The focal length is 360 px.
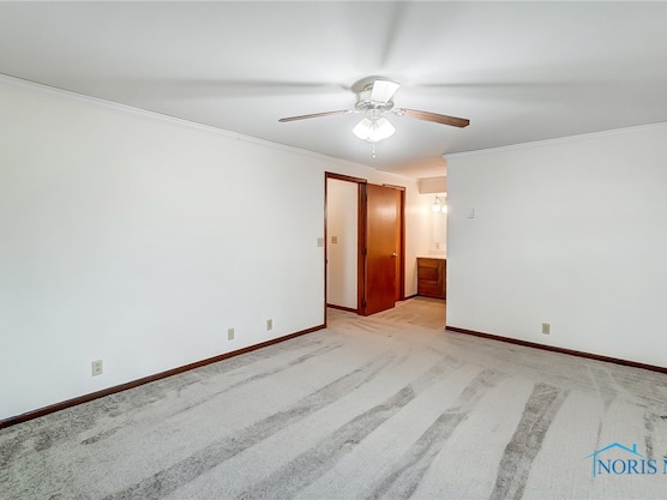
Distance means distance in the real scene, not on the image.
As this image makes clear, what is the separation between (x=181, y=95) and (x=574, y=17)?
7.88ft

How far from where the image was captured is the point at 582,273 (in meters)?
3.64

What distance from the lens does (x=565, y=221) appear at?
3.73 m

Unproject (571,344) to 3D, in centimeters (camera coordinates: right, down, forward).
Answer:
(251, 100, 374)

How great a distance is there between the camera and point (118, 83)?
239cm

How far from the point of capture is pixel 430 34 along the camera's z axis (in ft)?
5.70

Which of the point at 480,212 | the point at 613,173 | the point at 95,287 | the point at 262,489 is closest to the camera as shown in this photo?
the point at 262,489

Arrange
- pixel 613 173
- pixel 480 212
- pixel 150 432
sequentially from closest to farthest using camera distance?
pixel 150 432
pixel 613 173
pixel 480 212

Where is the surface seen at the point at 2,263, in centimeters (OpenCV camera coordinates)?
(-215, 9, 233)

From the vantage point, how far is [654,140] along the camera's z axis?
10.6 ft

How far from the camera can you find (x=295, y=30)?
5.68 ft

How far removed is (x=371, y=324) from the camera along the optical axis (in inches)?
193

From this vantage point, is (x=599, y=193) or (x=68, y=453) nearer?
(x=68, y=453)

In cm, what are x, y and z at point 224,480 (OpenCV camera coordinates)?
(-57, 121, 187)

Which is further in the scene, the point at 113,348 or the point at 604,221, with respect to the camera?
the point at 604,221

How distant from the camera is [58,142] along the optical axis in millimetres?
2534

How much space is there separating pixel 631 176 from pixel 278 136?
3.44 meters

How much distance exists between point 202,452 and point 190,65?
2288 mm

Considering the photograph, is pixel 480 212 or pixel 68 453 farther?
pixel 480 212

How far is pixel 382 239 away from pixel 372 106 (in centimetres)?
343

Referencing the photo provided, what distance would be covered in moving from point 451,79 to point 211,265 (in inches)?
103

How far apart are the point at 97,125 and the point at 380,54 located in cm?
218

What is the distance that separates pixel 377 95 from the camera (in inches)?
84.9
